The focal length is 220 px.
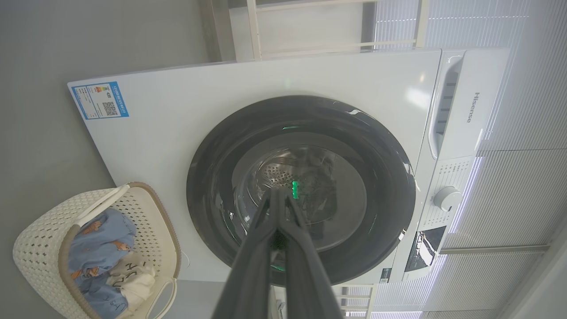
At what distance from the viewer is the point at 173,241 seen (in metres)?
0.567

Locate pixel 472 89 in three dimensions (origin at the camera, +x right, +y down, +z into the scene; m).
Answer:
(0.344, -0.147, 0.385)

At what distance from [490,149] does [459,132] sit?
1.176 ft

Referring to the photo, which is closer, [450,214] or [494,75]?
[494,75]

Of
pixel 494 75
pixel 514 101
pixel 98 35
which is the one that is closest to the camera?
pixel 494 75

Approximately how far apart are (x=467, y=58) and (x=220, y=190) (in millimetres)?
523

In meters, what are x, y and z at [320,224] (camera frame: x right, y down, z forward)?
(0.094, 0.142, 0.564)

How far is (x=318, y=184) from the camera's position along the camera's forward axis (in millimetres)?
523

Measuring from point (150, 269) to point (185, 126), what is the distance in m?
0.352

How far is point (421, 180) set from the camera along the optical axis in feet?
1.536

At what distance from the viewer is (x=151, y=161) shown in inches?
18.90

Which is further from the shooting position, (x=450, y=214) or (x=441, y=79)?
(x=450, y=214)

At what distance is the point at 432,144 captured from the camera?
0.438 meters

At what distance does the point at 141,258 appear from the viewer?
0.530 metres

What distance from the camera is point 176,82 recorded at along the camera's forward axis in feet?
1.304

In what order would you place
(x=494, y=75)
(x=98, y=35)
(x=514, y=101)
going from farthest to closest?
(x=514, y=101) → (x=98, y=35) → (x=494, y=75)

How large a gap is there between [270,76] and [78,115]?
431 millimetres

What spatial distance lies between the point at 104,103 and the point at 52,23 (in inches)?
7.54

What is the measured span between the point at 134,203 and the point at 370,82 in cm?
56.7

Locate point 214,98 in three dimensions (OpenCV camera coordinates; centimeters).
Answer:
(-13.1, -13.5, 40.7)

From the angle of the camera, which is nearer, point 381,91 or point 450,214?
point 381,91

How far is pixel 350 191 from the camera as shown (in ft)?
1.642

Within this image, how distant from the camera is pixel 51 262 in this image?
11.81 inches
